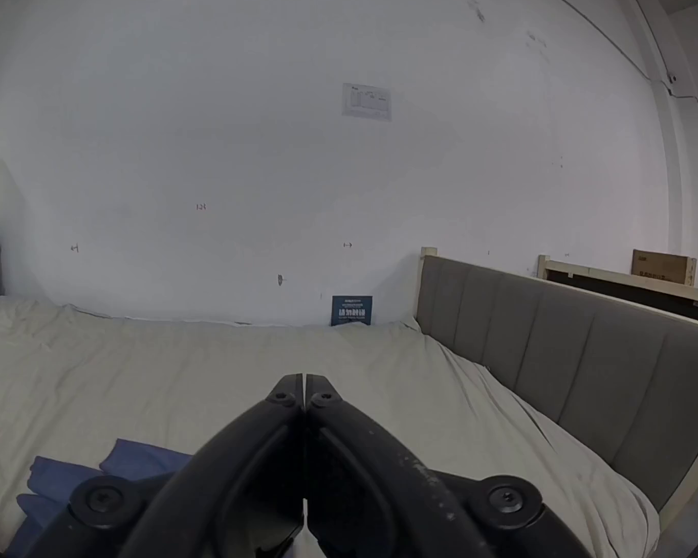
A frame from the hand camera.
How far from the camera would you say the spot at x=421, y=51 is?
1138 millimeters.
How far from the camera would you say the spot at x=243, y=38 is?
931 millimeters.
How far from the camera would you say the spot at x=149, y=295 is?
1044 millimeters.
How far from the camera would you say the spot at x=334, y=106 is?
1097 millimeters.
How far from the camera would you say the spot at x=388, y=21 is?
1066 millimeters.
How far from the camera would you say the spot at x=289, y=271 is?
1179 millimeters.
